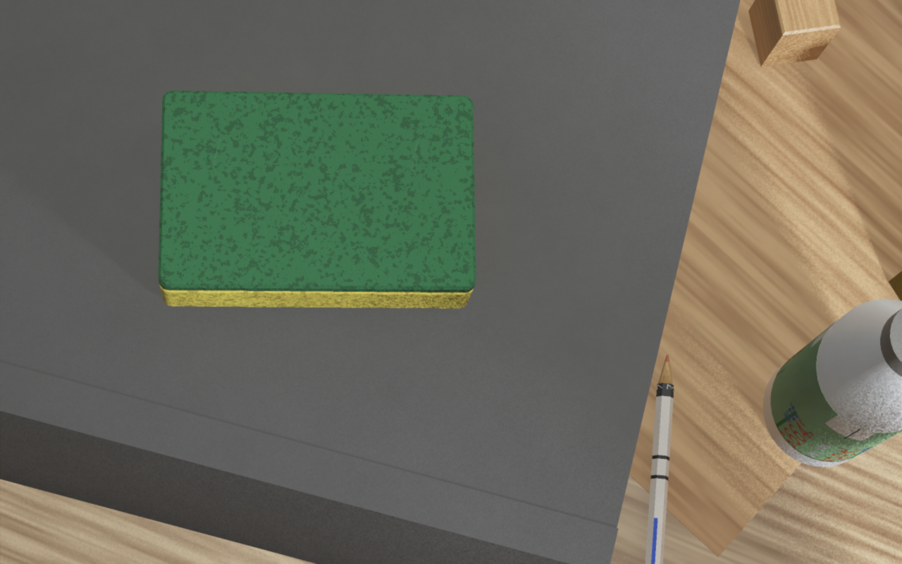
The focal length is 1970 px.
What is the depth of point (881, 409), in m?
0.800
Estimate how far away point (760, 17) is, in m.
0.948
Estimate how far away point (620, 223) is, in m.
0.710
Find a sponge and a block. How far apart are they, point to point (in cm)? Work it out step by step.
Sponge: at (316, 200), depth ≈ 67.1 cm
Block: at (793, 29), depth ≈ 91.7 cm
Offset across the image ≈ 22.4 cm
Depth offset = 91.7 - 67.1 = 24.6 cm
Straight-line distance = sqrt(offset across the image^2 + depth offset^2) = sqrt(22.4^2 + 24.6^2) = 33.3 cm
